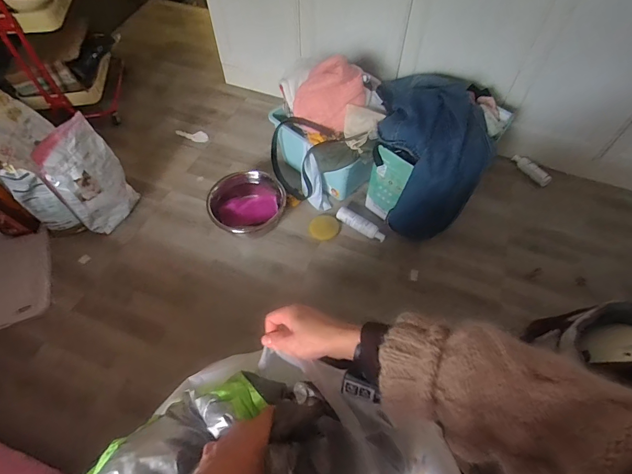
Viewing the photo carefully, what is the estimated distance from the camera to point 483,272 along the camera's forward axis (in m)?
1.184

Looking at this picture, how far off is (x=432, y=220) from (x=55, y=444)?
1107mm

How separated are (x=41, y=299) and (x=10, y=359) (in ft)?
0.599

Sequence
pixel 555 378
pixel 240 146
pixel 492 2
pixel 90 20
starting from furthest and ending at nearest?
pixel 90 20 → pixel 240 146 → pixel 492 2 → pixel 555 378

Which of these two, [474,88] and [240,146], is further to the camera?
[240,146]

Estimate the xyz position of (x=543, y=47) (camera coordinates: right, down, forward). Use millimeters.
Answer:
(687, -572, 1065)

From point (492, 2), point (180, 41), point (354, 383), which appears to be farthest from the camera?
point (180, 41)

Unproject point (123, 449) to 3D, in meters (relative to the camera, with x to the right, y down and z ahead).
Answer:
(-0.228, 0.252, 0.446)

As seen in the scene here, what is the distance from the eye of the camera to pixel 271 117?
1.243 metres

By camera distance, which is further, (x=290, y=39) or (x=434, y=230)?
(x=290, y=39)

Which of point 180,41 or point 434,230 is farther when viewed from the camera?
point 180,41

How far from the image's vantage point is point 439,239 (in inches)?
49.13

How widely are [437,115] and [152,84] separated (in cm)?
130.7

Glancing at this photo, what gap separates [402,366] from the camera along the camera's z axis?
0.362 metres

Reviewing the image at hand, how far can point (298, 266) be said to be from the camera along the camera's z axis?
3.882 ft

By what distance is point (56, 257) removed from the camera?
3.912ft

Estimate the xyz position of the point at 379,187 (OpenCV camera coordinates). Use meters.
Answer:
(0.208, -0.160, 1.172)

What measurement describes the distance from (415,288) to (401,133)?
471 mm

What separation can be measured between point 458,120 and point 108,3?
1684 millimetres

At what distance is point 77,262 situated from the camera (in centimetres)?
118.4

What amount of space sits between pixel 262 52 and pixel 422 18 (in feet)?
2.091

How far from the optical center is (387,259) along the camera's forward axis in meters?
1.179

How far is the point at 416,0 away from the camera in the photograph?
1.114m
